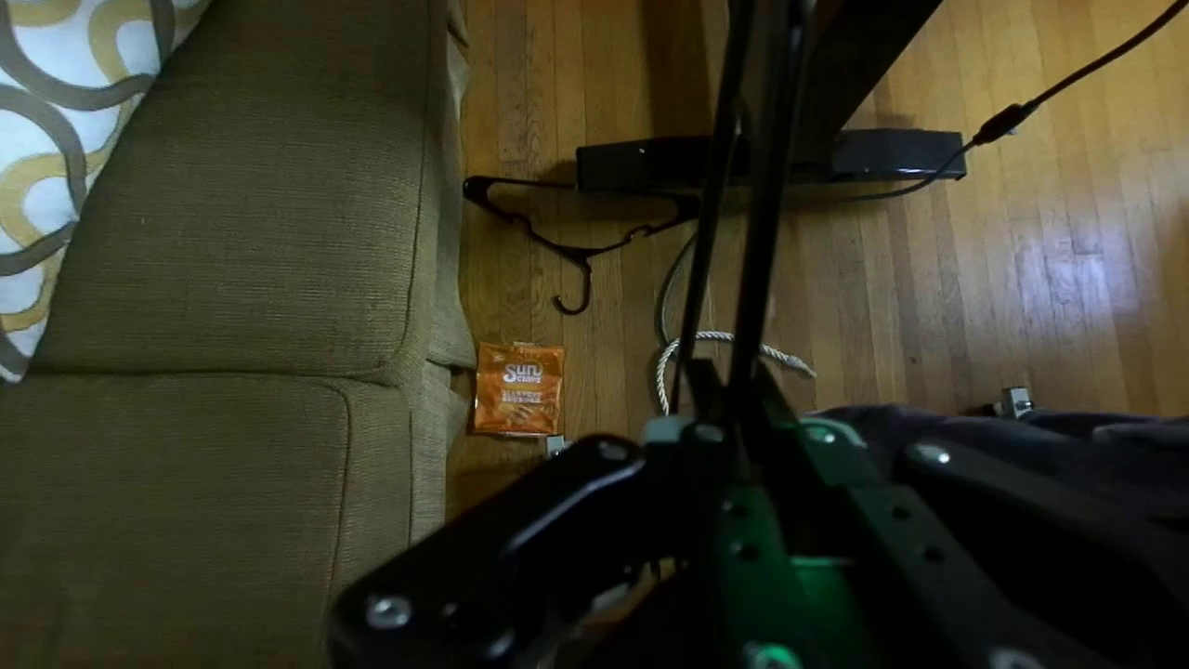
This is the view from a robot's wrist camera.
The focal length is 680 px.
Let me know whether the orange chip bag at (519, 389) exceeds 0.07 m in width. True or false?
Answer: true
Depth check: which is nearer the camera, the sofa at (232, 279) or the orange chip bag at (519, 389)?
Answer: sofa
How far does the orange chip bag at (519, 389) sit from the sofa at (232, 279), in metres? Leave out the unit.
Answer: 0.548
